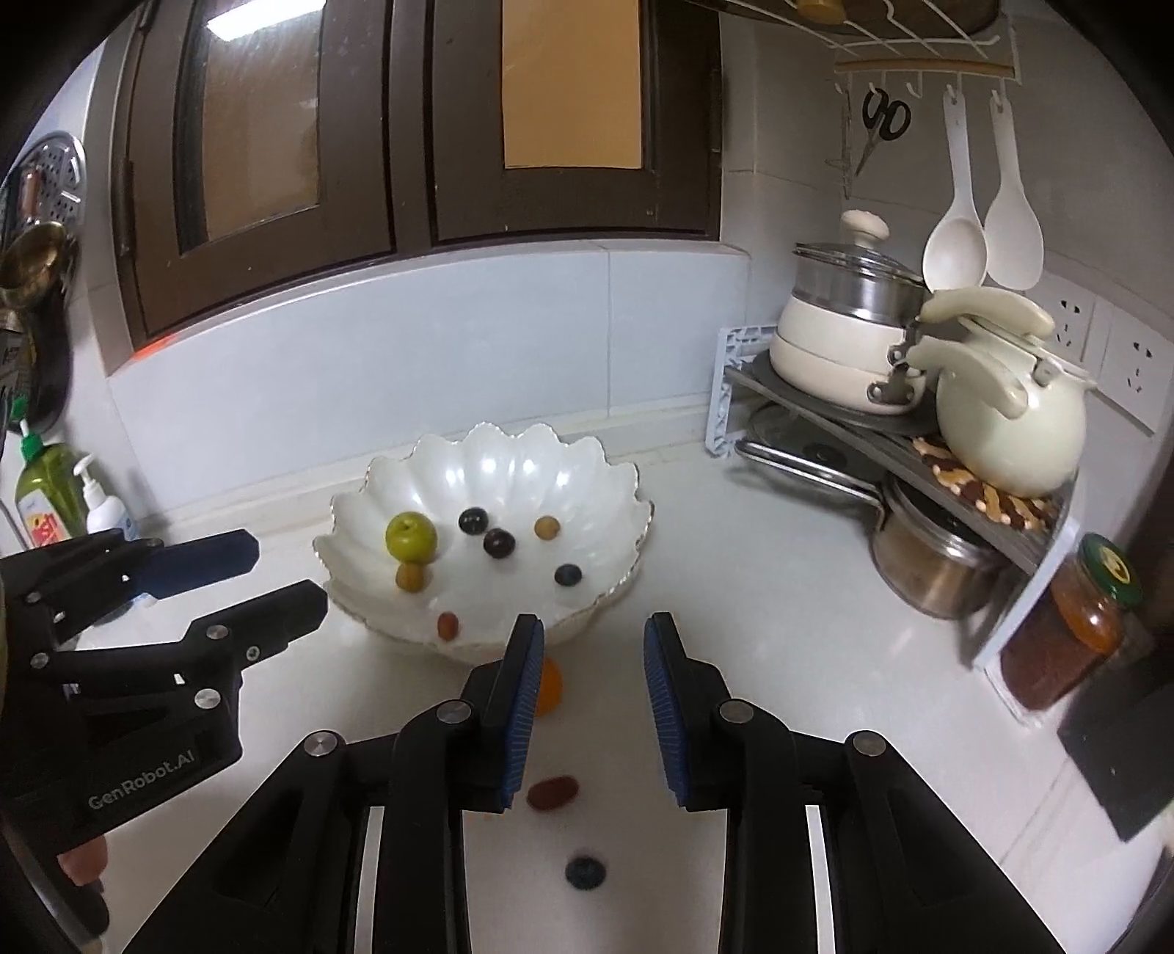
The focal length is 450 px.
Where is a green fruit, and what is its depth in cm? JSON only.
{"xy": [409, 538], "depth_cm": 36.7}
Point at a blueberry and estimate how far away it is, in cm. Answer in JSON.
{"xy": [475, 521], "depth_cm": 41.4}
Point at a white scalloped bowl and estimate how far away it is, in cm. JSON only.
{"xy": [523, 478], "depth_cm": 46.7}
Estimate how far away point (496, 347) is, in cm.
44.4
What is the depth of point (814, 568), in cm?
39.7
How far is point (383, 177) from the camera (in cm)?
34.6
